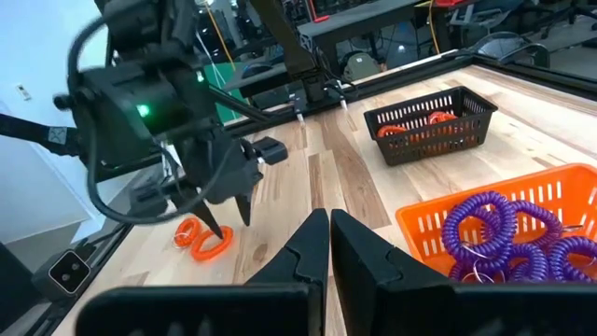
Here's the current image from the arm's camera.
I'd like to know the width of the black basket at x=430, y=140. Answer in inches.
Answer:
The real width of the black basket at x=430, y=140 is roughly 5.9 inches.
Looking at this photo, what's the depth of the black basket at x=430, y=140? Answer in inches.
Answer:
The black basket at x=430, y=140 has a depth from the camera of 15.8 inches.
what's the real distance the orange basket at x=558, y=188 to the black basket at x=430, y=140
Answer in inches.
Answer:
A string stretched from the orange basket at x=558, y=188 to the black basket at x=430, y=140 would measure 6.7 inches.
what depth is the orange basket at x=558, y=188 at
Answer in inches.
Answer:
From the viewpoint of this photo, the orange basket at x=558, y=188 is 9.6 inches away.
